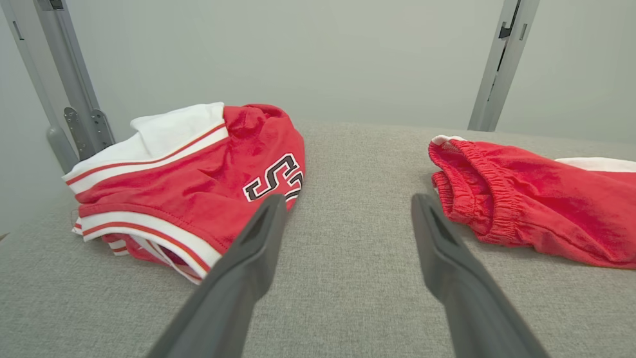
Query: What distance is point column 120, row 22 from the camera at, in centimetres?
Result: 73.5 cm or so.
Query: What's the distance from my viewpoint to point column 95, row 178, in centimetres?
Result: Its depth is about 25.6 cm.
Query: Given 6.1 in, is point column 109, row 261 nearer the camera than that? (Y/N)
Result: N.
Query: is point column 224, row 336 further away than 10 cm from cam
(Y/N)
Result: N.
